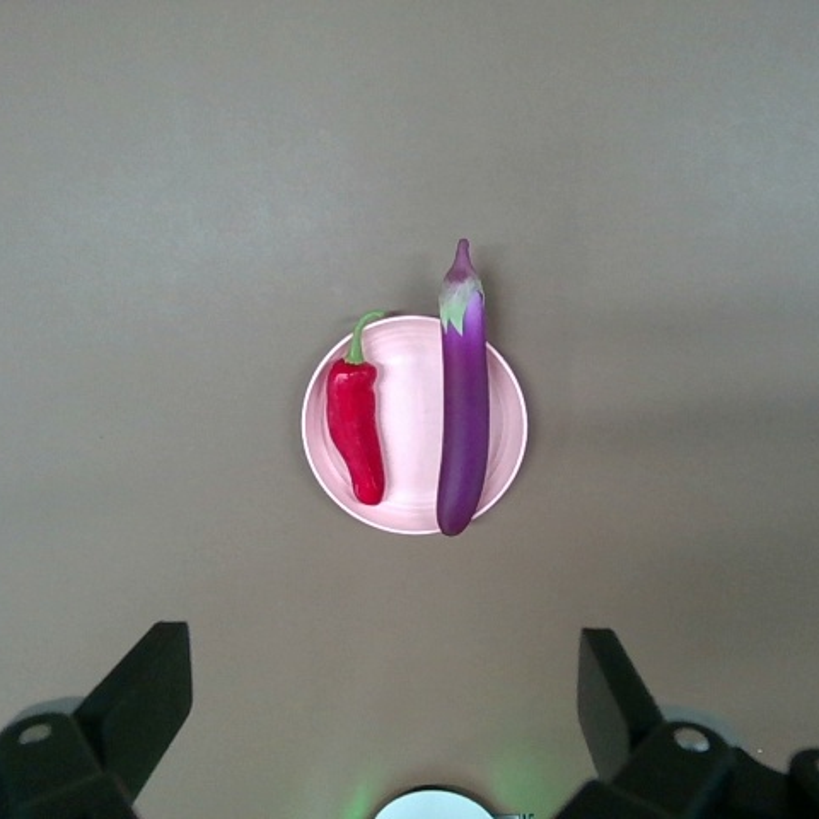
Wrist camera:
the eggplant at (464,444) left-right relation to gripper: right
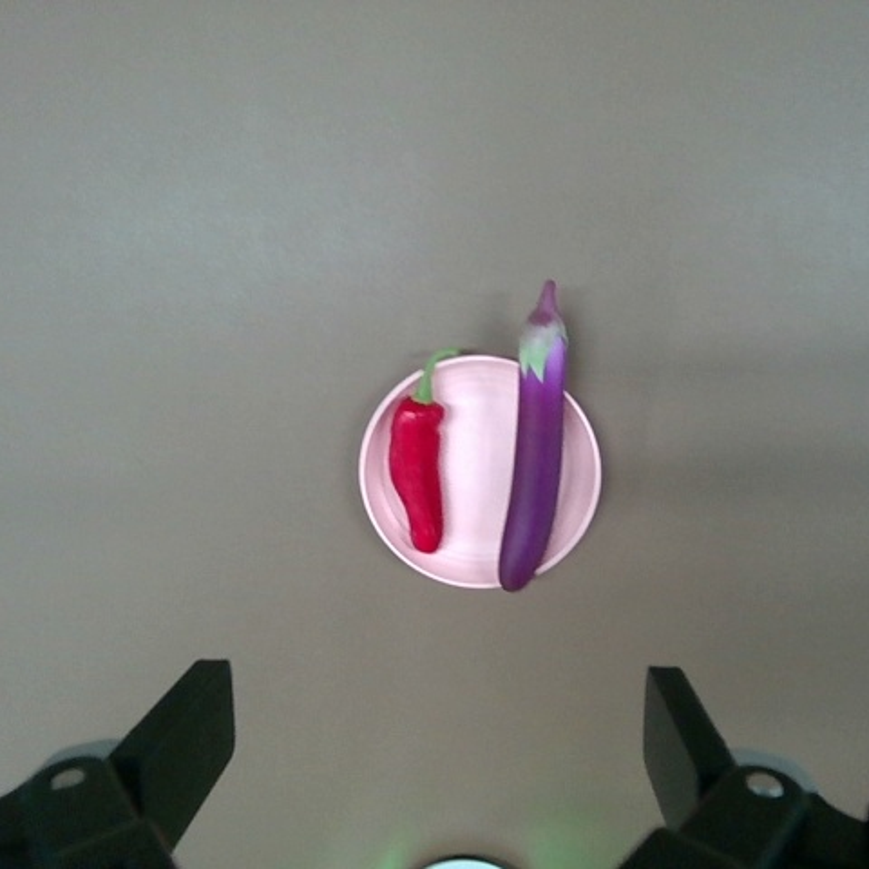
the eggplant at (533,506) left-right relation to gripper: right
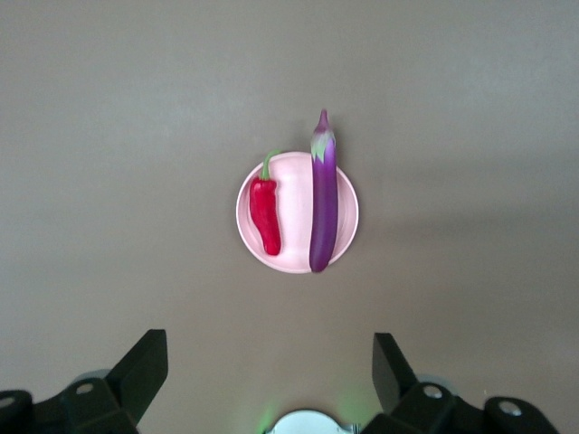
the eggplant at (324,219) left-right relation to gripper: right
